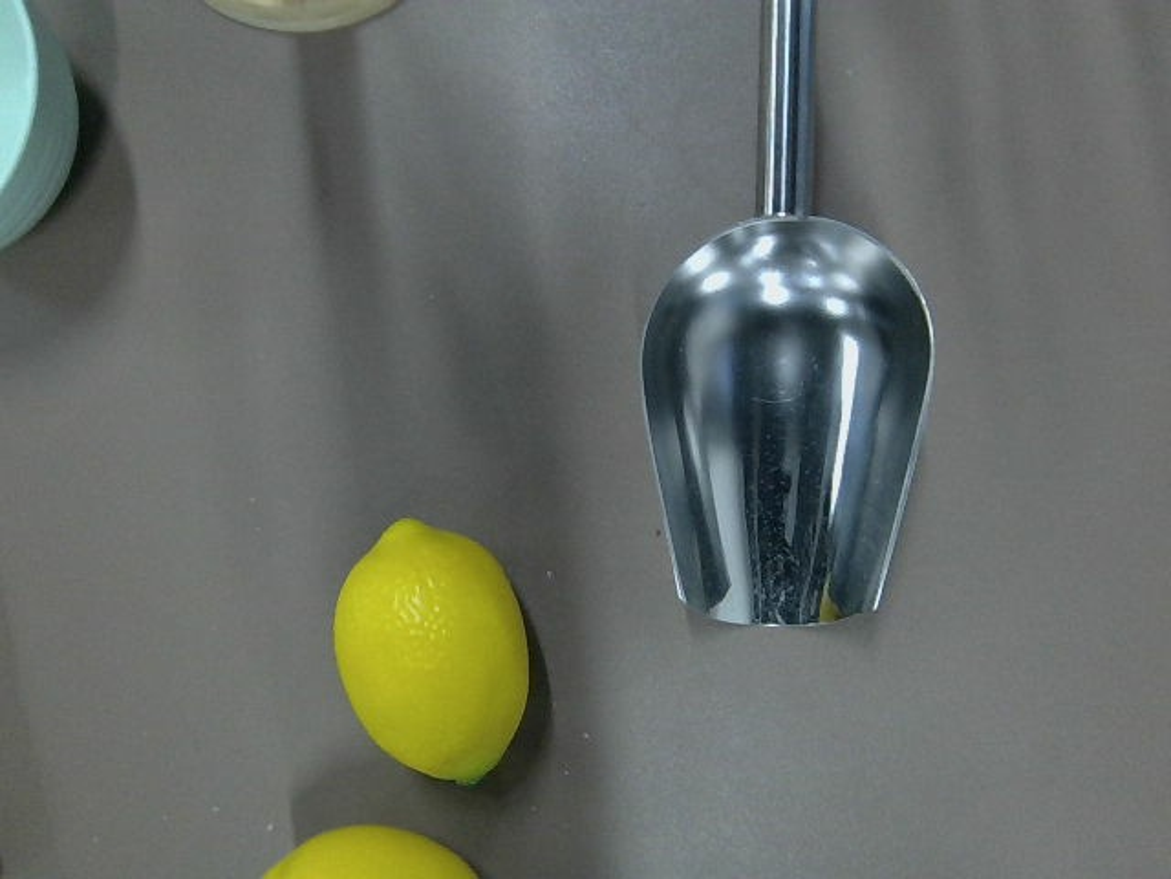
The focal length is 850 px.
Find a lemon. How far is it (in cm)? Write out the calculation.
Pixel: (429, 627)
Endpoints: (396, 756), (469, 539)
Apparent span = √((469 - 396)² + (756 - 539)²) = 229 px
Real span ≈ 7.6 cm
Distance from the camera = focal length × real span / apparent span = 850 × 7.6 / 229 = 28.2 cm
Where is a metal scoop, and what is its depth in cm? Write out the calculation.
Pixel: (787, 343)
Endpoints: (654, 312), (926, 312)
Apparent span = 926 - 654 = 272 px
Real span ≈ 9.0 cm
Distance from the camera = focal length × real span / apparent span = 850 × 9.0 / 272 = 28.1 cm
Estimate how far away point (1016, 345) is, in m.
0.316
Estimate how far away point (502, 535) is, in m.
0.335
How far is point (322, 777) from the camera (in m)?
0.341
